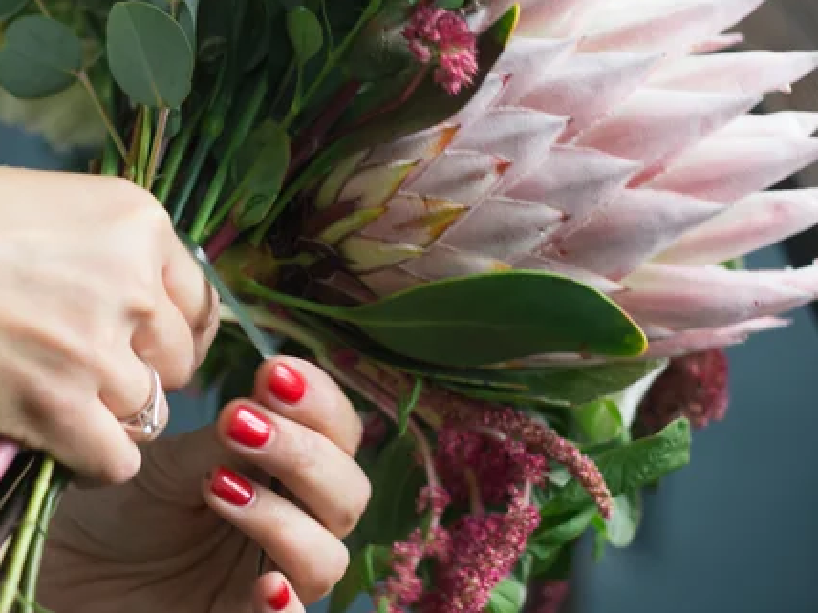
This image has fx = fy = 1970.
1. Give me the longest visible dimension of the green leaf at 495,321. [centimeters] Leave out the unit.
7.9
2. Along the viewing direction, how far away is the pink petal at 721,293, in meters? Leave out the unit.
0.479
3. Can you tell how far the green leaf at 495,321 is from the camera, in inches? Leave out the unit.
18.5
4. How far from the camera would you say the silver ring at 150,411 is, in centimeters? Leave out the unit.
48.3
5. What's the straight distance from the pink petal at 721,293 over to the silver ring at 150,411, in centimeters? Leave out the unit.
14.3
